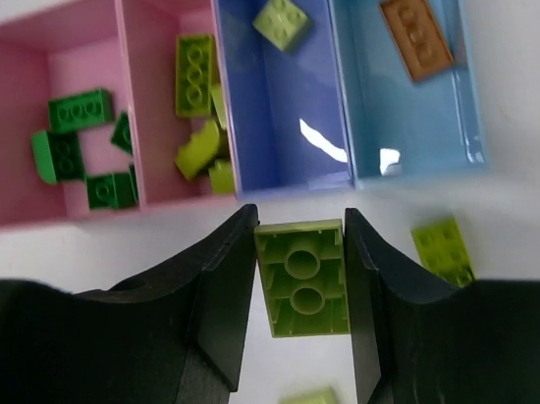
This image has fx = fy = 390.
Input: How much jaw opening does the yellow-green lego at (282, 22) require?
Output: 36 millimeters
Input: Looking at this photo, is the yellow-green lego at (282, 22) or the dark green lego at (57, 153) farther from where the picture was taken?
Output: the dark green lego
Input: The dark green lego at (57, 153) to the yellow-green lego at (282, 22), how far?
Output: 234 millimeters
